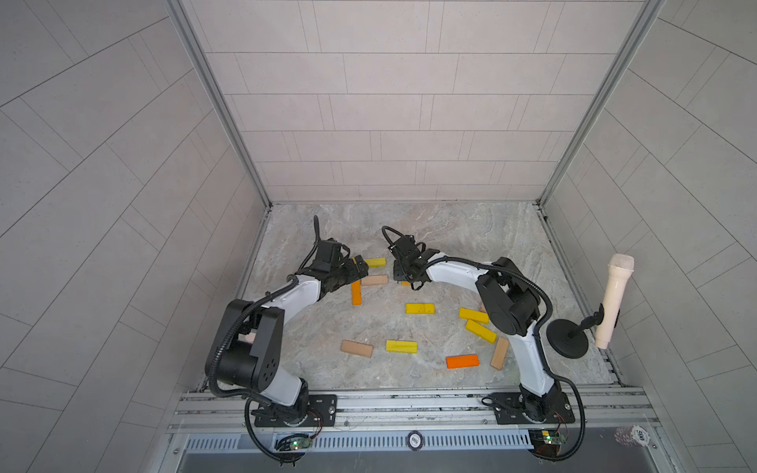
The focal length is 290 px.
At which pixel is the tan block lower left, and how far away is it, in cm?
(354, 347), 84.5 cm
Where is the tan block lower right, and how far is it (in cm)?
(500, 352), 83.6 cm
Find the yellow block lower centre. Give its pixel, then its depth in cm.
(409, 346), 84.8 cm
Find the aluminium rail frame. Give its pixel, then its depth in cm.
(472, 410), 76.0 cm
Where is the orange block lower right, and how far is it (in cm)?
(452, 361), 82.5 cm
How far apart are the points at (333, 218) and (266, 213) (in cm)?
31.0
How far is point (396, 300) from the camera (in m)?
0.94
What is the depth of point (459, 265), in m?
0.63
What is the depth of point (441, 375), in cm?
80.4
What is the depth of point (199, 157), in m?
0.85
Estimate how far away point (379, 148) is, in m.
1.07
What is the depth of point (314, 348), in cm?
85.1
